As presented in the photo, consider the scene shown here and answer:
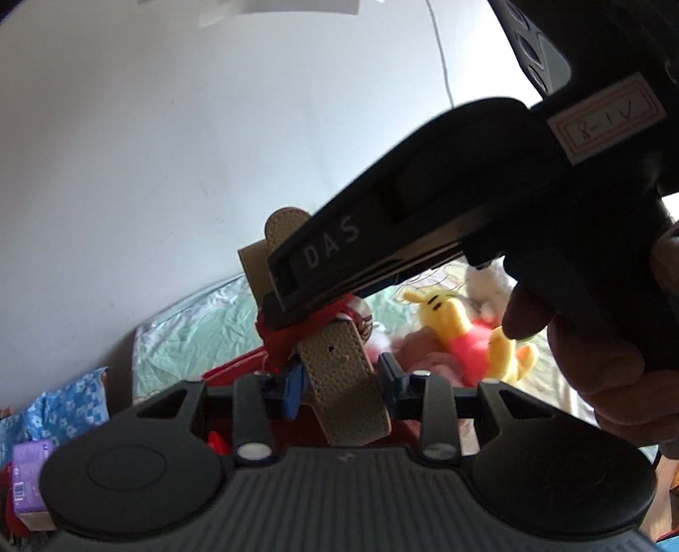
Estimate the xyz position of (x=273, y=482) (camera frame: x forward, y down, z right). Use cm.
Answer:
(5.0, 3.8, -1.5)

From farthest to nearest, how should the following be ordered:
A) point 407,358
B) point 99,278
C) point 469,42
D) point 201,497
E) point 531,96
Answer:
point 531,96
point 469,42
point 99,278
point 407,358
point 201,497

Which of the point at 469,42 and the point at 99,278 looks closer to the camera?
the point at 99,278

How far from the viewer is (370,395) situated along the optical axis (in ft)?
0.403

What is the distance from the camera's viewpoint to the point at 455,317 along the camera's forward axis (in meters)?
0.346

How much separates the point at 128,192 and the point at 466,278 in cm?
59.8

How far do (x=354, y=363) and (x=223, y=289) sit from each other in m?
0.571

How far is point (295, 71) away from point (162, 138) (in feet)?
0.959

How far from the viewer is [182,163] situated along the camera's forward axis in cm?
50.8

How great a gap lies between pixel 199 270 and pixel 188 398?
1.991 feet

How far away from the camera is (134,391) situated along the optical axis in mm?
430

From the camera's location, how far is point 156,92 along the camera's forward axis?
413 millimetres

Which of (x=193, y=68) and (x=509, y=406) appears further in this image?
(x=193, y=68)

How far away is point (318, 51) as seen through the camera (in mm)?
526

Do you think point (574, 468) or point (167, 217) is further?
point (167, 217)

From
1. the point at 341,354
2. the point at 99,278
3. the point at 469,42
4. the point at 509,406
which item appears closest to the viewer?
the point at 509,406

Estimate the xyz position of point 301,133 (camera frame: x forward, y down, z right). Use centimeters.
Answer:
(60.5, -31.4, -10.2)

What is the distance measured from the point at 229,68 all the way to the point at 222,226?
0.323m

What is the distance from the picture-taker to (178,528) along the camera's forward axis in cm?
3.4

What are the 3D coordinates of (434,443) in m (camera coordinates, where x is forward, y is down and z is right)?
(0.063, 0.036, 0.019)

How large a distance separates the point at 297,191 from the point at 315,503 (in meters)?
0.670

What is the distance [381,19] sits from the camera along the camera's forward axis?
0.540m

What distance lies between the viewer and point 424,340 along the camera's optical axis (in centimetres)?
37.0
